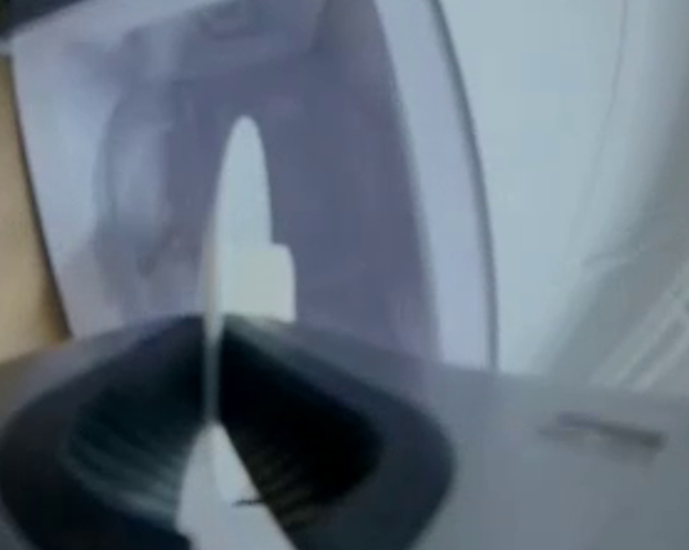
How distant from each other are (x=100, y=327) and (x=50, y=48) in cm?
16.6

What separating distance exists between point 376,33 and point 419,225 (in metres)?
0.097

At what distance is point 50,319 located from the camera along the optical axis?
0.193 m

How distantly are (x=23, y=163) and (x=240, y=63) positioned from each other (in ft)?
0.838

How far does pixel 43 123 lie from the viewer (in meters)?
0.146

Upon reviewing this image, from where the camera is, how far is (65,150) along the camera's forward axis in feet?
0.511

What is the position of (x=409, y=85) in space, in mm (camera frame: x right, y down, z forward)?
(35, -86, 169)

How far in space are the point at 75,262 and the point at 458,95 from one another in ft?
0.721

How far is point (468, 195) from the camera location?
19.1cm

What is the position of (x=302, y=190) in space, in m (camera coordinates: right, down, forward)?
(-0.043, -0.089, 0.405)

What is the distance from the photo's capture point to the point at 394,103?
17.6 cm

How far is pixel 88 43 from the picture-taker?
0.142m

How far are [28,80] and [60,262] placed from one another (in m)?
0.108

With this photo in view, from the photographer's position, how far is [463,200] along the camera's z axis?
192 mm

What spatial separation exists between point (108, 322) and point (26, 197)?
91mm

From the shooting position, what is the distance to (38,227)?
0.181 meters

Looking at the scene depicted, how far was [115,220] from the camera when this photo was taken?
18.7cm

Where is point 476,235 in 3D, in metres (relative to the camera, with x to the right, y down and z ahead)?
(0.066, -0.017, 0.199)
